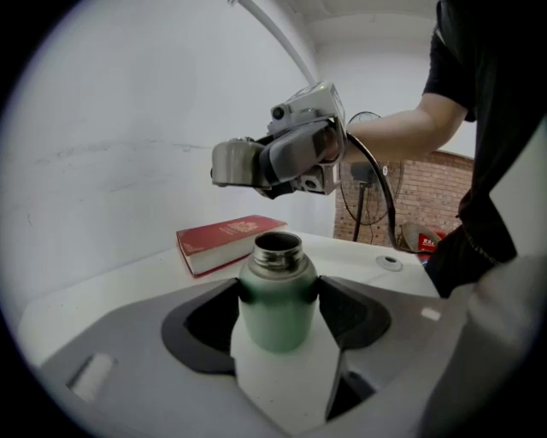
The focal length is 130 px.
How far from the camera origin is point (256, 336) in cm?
10.3

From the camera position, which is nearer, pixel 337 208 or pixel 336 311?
pixel 336 311

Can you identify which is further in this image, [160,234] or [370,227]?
[370,227]

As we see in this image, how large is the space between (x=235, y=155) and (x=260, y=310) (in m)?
0.12

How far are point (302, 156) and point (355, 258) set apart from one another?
285mm

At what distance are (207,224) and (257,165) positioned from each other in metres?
0.38

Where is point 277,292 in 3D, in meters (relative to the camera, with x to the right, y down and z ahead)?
(0.003, 0.058, 0.092)

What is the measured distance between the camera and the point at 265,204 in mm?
652

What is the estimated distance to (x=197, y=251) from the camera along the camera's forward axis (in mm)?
207

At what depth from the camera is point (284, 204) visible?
0.82 metres

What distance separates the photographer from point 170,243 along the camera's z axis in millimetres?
304

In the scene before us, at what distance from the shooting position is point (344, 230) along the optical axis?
1.61 m

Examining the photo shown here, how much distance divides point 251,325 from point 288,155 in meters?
0.15

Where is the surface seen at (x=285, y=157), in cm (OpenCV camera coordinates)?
(0.7, -3.8, 7.8)

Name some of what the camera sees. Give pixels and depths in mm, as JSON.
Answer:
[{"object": "pale green metal bottle", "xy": [275, 304], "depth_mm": 92}]

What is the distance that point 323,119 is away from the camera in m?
0.11

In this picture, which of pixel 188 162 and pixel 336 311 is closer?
pixel 336 311

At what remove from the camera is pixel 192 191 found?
0.34 metres
